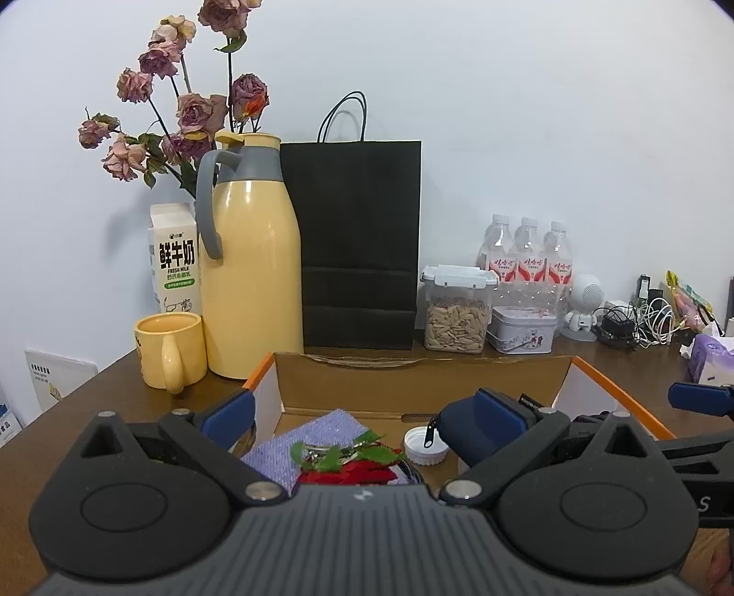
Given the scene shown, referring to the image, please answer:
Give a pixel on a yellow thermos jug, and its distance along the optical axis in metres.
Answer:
(250, 275), 0.390 metres

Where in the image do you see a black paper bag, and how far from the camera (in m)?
(358, 239), 0.516 m

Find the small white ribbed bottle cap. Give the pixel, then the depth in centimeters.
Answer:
(417, 452), 26.5 centimeters

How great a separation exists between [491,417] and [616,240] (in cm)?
72.3

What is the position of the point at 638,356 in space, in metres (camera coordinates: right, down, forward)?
(0.520, 0.095, 0.491)

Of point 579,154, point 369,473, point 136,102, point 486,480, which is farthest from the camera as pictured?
point 579,154

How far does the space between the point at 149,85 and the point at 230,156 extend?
28.4cm

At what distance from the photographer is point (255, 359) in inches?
16.18

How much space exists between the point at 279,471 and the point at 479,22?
80.1 centimetres

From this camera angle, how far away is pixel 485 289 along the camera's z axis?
50.2 centimetres

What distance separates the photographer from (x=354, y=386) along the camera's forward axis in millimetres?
337

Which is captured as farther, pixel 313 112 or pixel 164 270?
pixel 313 112

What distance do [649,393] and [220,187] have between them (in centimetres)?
65.3

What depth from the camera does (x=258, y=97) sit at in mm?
363

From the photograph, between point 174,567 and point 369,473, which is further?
point 369,473

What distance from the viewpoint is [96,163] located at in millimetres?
592

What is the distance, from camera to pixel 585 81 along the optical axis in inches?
20.02

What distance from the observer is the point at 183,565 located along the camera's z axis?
35 mm

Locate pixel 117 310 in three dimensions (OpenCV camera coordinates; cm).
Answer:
(-59.8, 1.0, 67.4)

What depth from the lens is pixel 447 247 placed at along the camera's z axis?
2.045 ft

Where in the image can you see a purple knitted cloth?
(294, 436)
